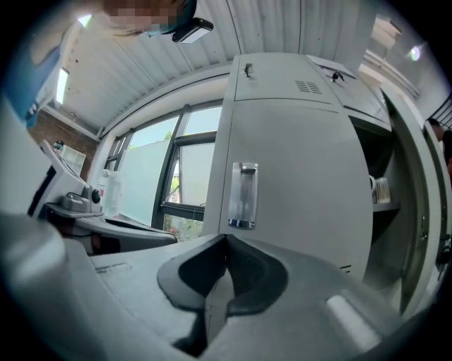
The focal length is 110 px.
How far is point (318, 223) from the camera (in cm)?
12.5
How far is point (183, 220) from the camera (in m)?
1.210
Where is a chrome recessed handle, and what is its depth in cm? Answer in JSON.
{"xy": [243, 196], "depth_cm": 16.8}
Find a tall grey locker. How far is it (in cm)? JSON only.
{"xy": [297, 163], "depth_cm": 15.9}
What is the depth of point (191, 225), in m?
1.170
